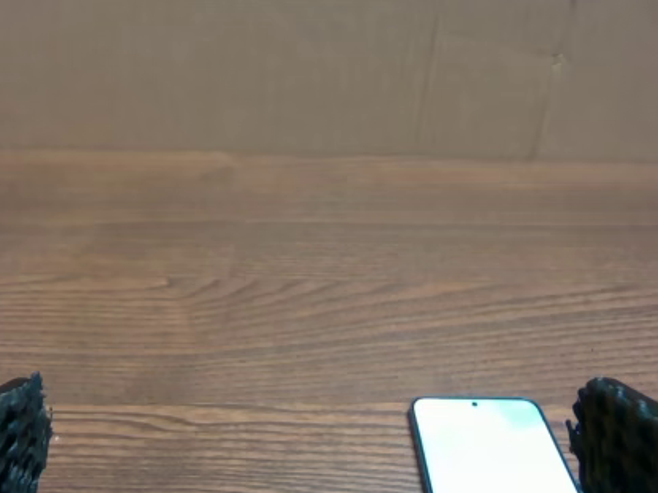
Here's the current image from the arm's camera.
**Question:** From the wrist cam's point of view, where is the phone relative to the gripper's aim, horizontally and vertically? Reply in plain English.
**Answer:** Translate 10.2cm right and 15.5cm down.

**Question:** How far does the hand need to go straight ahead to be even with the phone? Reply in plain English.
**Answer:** About 11.9cm along the axis.

